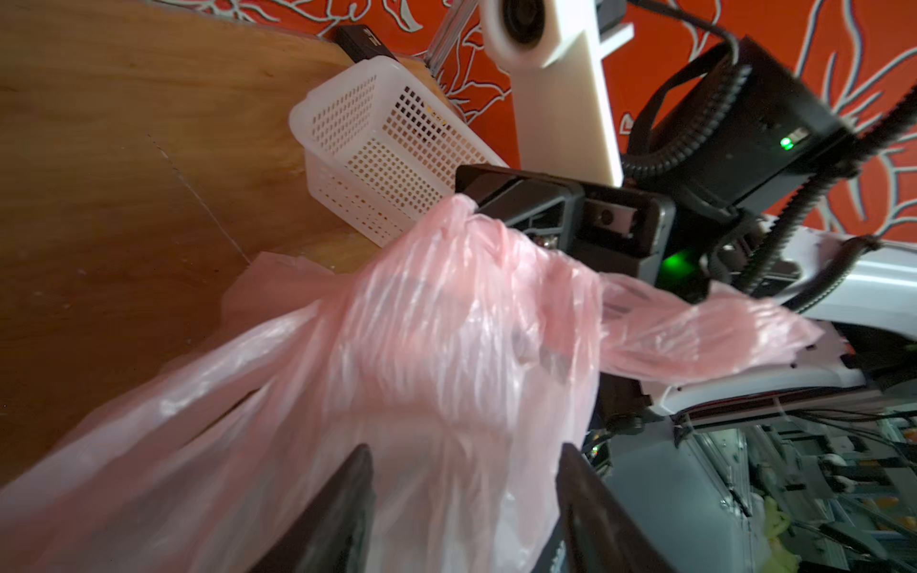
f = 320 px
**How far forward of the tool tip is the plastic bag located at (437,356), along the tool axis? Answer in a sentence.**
The plastic bag located at (437,356) is 1.2 centimeters ahead.

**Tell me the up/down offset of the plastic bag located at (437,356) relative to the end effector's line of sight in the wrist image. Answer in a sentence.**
It's 2.6 centimeters up.

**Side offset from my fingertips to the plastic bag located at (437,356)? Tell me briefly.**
Something like 0.8 centimeters to the left.

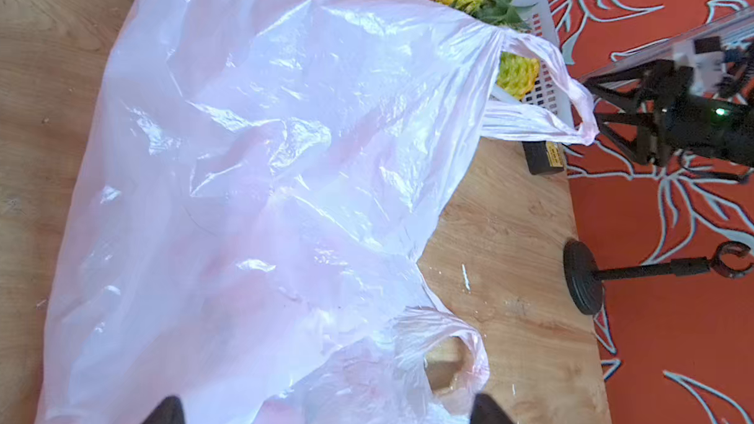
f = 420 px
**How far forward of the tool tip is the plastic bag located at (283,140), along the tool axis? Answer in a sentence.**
The plastic bag located at (283,140) is 20.7 centimeters ahead.

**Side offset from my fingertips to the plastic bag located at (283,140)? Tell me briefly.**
Something like 2.9 centimeters to the left.

